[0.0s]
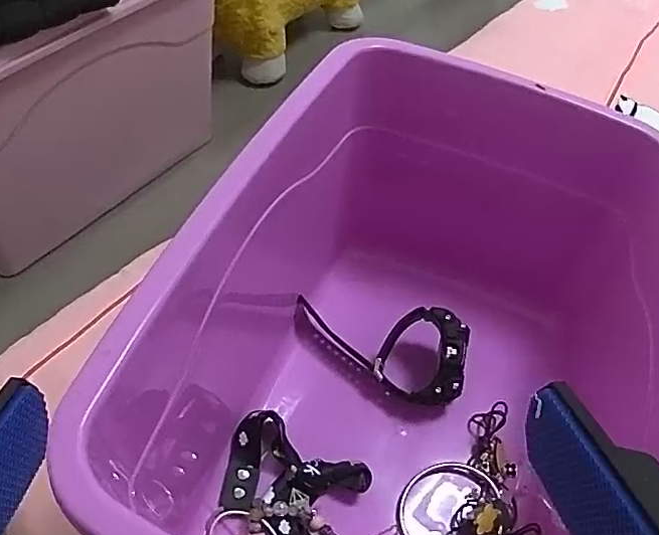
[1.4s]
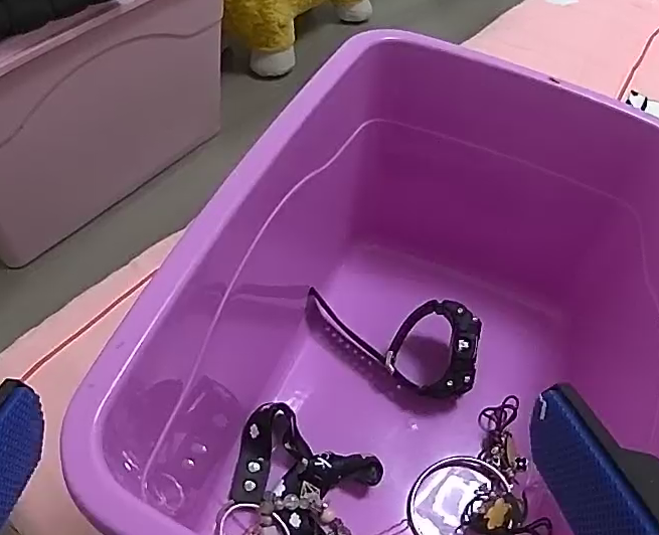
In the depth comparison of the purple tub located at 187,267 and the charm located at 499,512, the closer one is the purple tub.
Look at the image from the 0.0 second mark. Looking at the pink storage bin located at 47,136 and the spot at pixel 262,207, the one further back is the pink storage bin located at 47,136.
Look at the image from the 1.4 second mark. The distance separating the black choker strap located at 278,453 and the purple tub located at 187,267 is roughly 181 millimetres.
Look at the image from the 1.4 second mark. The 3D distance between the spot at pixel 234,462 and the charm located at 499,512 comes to 174 millimetres.
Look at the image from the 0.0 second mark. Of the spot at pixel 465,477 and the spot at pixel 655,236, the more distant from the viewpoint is the spot at pixel 465,477.
